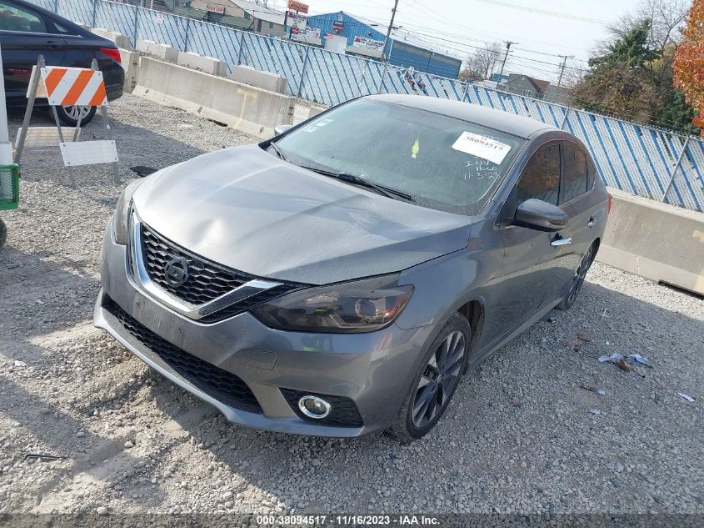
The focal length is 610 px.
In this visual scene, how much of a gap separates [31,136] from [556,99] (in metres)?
46.6

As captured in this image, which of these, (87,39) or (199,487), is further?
(87,39)

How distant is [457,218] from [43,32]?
7598 mm

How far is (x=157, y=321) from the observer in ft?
9.41

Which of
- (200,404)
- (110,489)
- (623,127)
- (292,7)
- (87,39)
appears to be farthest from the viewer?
(292,7)

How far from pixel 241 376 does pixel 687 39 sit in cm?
2395

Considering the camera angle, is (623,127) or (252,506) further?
(623,127)

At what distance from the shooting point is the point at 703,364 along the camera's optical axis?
5648 mm

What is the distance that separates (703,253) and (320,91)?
13.1 meters

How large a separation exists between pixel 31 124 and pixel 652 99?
1455 inches

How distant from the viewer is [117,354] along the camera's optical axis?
3.62 m

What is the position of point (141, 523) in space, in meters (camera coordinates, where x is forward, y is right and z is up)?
(2.50, -0.87, -1.07)

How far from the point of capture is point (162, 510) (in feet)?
8.51

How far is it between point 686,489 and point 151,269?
3.33 m

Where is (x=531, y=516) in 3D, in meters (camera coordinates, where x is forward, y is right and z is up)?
(3.10, 0.91, -1.29)

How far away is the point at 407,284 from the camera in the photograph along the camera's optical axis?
284 cm

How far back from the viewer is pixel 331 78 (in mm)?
17812

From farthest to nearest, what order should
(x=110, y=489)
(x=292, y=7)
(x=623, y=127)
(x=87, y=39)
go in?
(x=292, y=7) → (x=623, y=127) → (x=87, y=39) → (x=110, y=489)

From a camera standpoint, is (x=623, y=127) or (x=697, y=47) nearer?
(x=623, y=127)

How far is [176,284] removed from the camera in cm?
283

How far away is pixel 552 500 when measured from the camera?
3258mm

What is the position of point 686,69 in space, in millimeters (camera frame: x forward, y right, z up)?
(21516, 11847, 6884)

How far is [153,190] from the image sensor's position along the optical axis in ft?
11.0
